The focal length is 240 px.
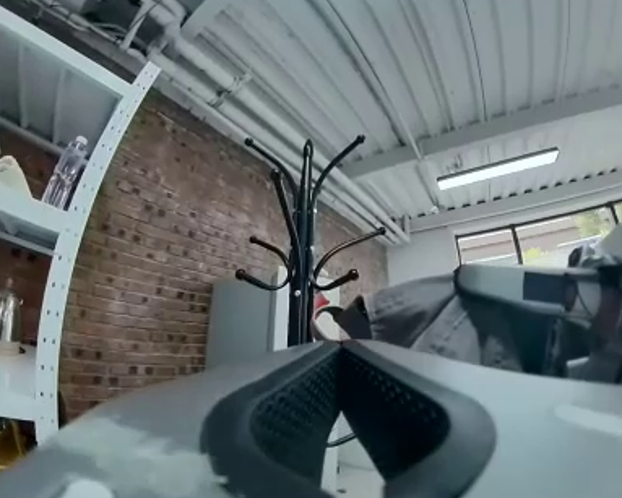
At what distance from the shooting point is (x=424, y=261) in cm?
362.6

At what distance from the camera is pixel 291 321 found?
0.49 m

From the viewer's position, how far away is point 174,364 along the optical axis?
1169 mm

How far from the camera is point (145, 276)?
1.12 metres

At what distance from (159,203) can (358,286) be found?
2.32 meters

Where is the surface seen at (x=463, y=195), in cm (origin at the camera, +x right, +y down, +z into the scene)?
(209.0, -69.2, 295.3)

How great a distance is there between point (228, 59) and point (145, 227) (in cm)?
123.5

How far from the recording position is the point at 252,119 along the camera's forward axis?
1481 millimetres

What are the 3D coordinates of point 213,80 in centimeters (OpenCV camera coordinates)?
(-56.0, -92.7, 112.8)

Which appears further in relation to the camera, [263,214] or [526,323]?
[263,214]

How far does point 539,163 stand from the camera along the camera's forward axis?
154.7 cm

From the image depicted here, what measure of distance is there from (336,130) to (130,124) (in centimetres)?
159.4

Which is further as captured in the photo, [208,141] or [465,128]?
[465,128]

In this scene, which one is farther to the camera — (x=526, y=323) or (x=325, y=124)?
(x=325, y=124)

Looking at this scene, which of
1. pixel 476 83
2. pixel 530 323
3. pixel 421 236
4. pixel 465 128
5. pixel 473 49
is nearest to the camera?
pixel 530 323

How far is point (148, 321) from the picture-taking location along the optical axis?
1.10m

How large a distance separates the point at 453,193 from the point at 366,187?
122.6 centimetres

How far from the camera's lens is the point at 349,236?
2.99m

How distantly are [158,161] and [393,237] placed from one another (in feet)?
10.45

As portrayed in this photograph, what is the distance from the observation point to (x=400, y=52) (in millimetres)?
1226

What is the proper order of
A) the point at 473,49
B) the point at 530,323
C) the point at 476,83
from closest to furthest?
the point at 530,323
the point at 473,49
the point at 476,83

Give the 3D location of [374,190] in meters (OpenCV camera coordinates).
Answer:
(0.805, -0.734, 2.978)

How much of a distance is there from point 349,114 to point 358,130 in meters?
0.21
